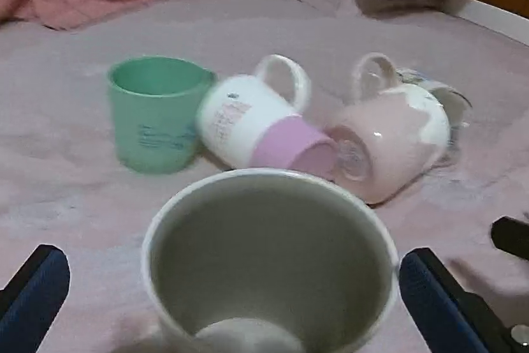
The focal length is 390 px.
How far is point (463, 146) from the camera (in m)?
0.373
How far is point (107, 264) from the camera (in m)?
0.244
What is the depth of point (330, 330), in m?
0.161
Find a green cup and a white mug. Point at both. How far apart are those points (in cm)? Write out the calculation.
Green cup: pixel (157, 96), depth ≈ 31.1 cm
White mug: pixel (249, 125), depth ≈ 30.4 cm
Gap in the image plane ≈ 7.7 cm
Depth gap = 31.1 - 30.4 = 0.7 cm
Distance = sqrt(gap in the image plane^2 + depth gap^2) = sqrt(7.7^2 + 0.7^2) = 7.7 cm
